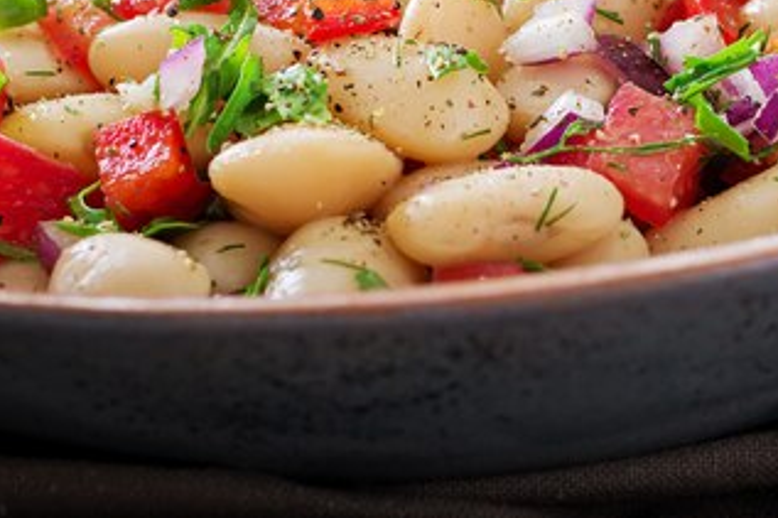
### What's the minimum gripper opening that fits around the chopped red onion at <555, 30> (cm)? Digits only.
0.6

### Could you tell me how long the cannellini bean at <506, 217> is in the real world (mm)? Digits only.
22

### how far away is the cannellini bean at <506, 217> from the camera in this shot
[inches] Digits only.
11.1

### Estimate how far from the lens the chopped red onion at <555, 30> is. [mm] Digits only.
315

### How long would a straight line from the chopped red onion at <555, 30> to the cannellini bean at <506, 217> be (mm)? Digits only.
39

